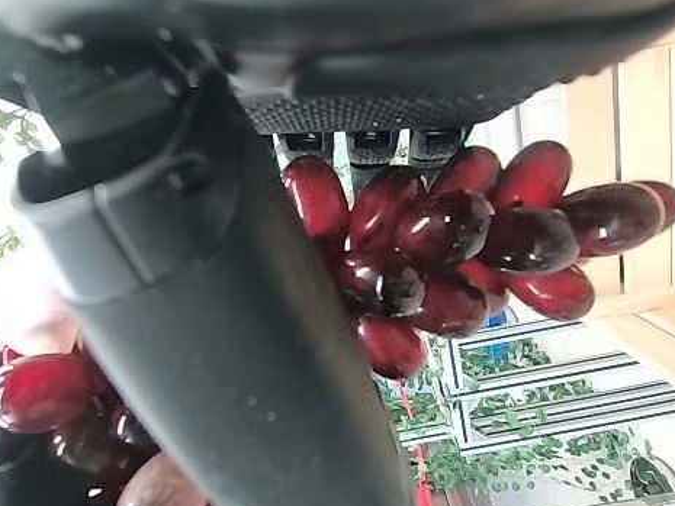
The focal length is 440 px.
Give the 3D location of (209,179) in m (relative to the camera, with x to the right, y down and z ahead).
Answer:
(-0.017, -0.010, 0.059)

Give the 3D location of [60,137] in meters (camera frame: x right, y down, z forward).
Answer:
(-0.037, -0.015, 0.056)

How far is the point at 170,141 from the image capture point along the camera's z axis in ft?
0.185

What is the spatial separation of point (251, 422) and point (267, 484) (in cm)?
1.3

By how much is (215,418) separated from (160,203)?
0.036m

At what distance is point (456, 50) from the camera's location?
0.058 meters

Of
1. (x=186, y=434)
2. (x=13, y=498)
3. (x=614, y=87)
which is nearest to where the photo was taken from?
(x=186, y=434)

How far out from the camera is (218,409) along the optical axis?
0.225 ft

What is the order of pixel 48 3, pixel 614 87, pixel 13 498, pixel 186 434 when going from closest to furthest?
pixel 48 3, pixel 186 434, pixel 13 498, pixel 614 87

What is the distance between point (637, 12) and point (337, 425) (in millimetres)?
74

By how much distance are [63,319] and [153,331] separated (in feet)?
0.244

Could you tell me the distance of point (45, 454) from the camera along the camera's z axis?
11.6cm

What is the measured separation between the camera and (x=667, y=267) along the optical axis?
57.4cm

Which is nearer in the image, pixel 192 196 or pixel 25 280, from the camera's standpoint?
pixel 192 196

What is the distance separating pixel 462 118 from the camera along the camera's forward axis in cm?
8.9

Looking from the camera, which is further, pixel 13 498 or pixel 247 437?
pixel 13 498

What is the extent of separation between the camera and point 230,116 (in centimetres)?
6.2

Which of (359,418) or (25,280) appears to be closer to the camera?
(359,418)

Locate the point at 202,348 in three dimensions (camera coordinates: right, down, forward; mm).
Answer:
(-20, 14, 64)

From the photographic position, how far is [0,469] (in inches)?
4.45

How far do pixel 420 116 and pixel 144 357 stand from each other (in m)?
0.065

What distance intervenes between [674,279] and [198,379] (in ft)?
2.207

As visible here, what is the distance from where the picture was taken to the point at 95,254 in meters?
0.057
